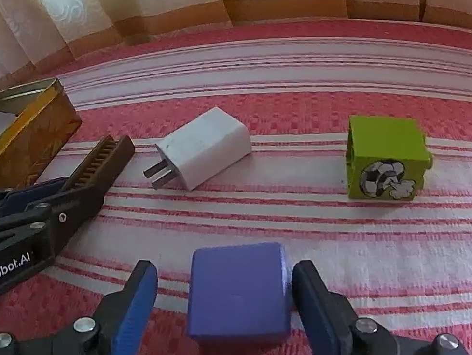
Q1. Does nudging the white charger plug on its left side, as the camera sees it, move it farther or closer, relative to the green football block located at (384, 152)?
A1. Closer

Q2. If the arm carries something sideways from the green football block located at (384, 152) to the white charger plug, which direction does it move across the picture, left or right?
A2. Left

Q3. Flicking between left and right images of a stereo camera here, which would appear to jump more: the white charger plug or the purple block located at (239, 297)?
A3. The purple block

